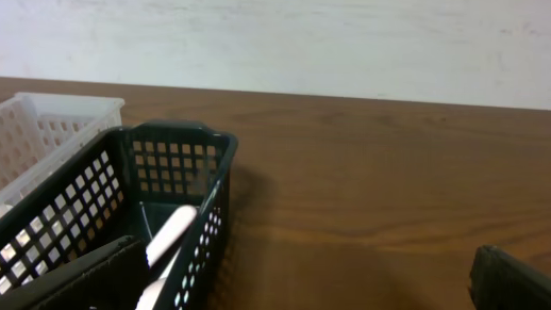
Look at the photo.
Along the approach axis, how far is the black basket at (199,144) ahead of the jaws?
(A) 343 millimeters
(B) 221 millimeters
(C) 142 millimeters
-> (B) 221 millimeters
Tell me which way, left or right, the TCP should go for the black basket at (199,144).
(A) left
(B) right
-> (A) left
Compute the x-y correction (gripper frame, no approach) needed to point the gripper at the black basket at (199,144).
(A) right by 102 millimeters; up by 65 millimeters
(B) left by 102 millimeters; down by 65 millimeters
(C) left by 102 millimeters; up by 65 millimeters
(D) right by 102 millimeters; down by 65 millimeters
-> (B) left by 102 millimeters; down by 65 millimeters
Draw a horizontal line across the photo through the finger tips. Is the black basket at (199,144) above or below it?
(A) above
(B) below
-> (A) above
